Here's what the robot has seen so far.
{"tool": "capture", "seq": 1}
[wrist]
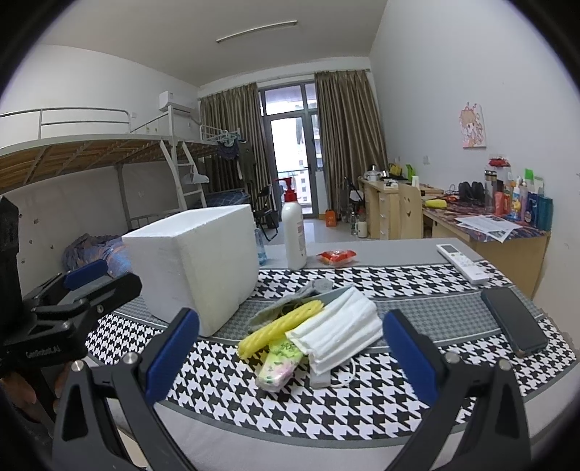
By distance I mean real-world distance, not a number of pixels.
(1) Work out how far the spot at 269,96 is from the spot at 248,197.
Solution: Approx. 2112 mm
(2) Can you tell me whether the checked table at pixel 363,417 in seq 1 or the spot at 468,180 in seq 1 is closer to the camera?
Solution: The checked table at pixel 363,417 in seq 1
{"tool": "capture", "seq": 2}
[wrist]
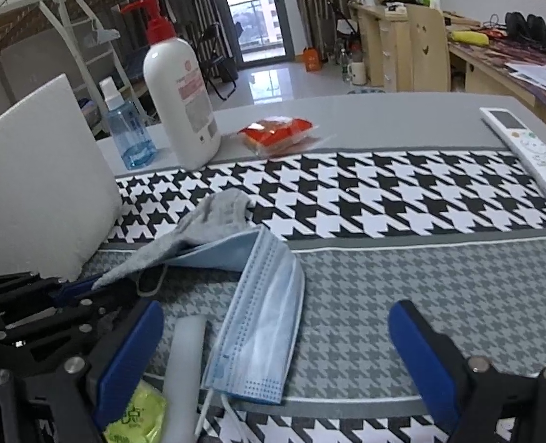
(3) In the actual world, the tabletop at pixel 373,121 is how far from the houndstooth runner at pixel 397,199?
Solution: Approx. 150 mm
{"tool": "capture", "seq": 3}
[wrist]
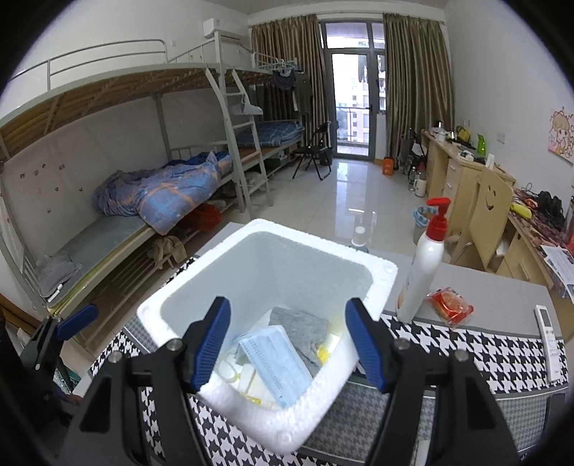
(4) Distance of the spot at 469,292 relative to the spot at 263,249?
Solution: Approx. 409 mm
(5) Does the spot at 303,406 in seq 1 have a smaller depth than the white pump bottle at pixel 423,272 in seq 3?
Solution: Yes
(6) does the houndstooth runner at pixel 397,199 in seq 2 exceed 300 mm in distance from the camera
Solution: No
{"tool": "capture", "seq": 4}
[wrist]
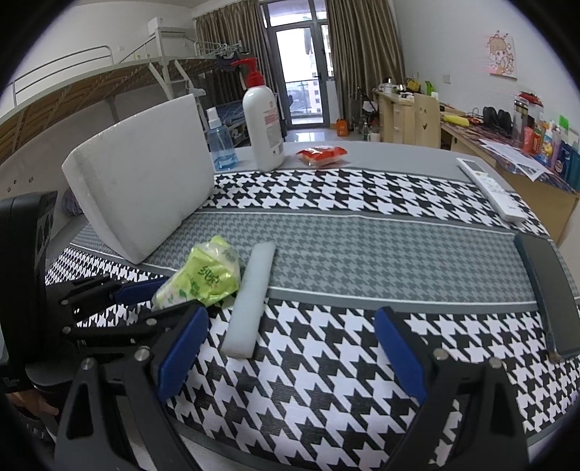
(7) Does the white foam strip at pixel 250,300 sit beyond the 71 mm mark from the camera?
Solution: Yes
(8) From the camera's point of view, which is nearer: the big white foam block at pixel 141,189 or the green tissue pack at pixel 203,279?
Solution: The green tissue pack
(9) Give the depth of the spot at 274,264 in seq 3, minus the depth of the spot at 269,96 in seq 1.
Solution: -3351 mm
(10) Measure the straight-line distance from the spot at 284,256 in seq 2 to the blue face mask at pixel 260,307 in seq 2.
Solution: Approx. 35 mm
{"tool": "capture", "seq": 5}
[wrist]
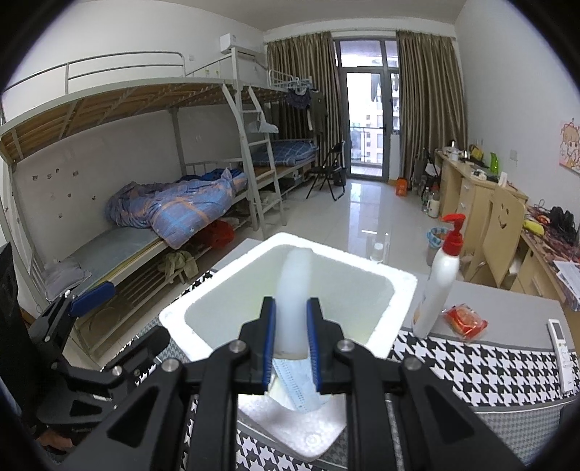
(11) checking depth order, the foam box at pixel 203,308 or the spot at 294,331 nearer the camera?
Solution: The spot at 294,331
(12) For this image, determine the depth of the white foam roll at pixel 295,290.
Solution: Approx. 133 mm
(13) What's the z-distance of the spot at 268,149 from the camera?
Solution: Approx. 2012 mm
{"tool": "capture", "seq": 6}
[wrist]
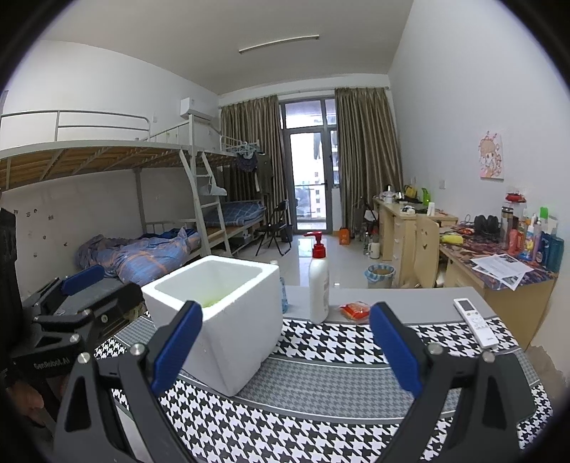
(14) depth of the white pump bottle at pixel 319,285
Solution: Approx. 438 mm
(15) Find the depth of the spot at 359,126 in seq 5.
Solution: Approx. 3317 mm
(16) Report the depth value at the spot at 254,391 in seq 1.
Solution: Approx. 215 mm
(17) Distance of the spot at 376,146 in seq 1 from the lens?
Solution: Approx. 3431 mm
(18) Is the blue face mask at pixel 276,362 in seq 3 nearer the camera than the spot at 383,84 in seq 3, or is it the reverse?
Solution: The blue face mask at pixel 276,362 in seq 3
